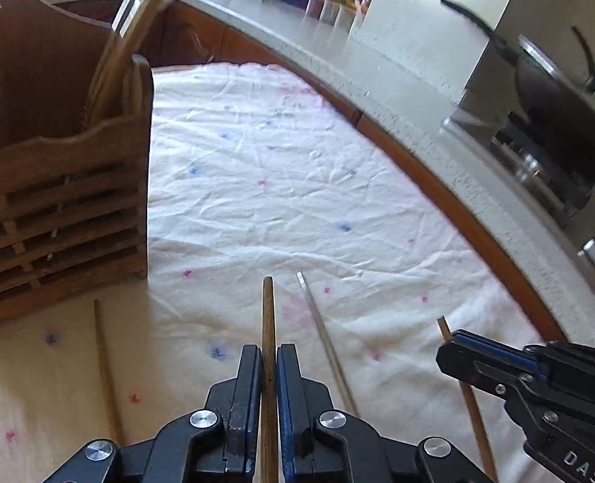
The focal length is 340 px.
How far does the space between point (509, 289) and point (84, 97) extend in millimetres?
434

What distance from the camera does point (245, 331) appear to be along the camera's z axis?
20.5 centimetres

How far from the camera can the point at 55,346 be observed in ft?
0.502

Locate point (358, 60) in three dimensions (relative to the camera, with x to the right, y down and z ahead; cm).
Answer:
(12.7, -35.6, 59.8)

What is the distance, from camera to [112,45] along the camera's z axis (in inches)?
5.12

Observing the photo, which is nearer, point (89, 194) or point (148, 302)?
point (89, 194)

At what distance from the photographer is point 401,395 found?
20.8 cm

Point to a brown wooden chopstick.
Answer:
(267, 309)

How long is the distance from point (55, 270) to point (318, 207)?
0.742 feet

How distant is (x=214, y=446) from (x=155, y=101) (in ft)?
1.282

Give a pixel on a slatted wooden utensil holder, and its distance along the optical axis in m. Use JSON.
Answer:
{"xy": [22, 232], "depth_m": 0.121}

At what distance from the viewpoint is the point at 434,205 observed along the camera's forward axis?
39.4 centimetres

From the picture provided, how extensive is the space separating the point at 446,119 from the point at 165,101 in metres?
0.401

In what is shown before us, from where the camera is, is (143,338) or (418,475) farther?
(143,338)

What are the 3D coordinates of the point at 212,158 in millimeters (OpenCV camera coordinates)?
(-81, -81, 313)

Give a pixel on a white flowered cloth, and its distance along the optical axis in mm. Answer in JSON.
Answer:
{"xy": [281, 182], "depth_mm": 320}

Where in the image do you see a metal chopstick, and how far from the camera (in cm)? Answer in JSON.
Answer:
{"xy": [326, 342], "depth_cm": 21.8}

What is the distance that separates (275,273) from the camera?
24.4cm

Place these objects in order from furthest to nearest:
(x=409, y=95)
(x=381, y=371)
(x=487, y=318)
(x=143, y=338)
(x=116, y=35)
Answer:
(x=409, y=95), (x=487, y=318), (x=381, y=371), (x=143, y=338), (x=116, y=35)

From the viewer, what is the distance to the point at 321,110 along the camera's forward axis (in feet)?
1.554

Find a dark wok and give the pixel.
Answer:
[573,127]

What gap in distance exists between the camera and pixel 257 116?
15.69 inches
